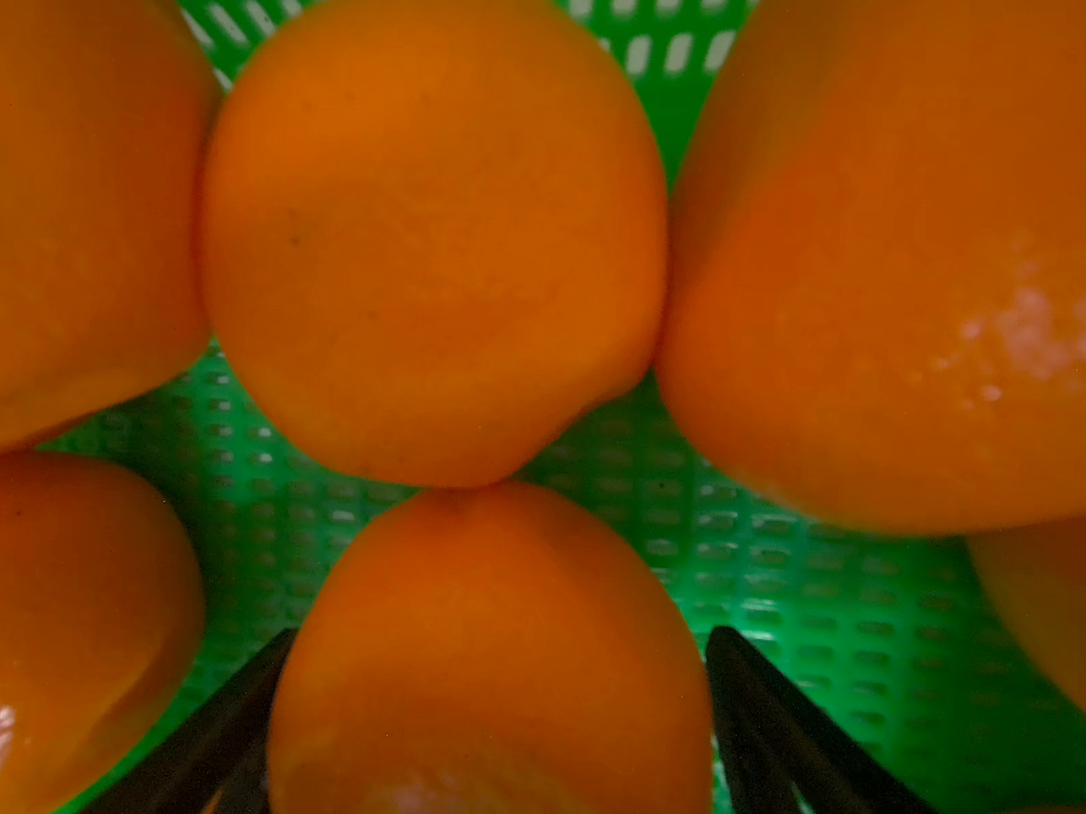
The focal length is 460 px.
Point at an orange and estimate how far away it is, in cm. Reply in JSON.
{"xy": [432, 239], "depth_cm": 5.6}
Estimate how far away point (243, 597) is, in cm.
13.0
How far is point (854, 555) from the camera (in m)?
0.106
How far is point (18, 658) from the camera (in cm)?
8.8
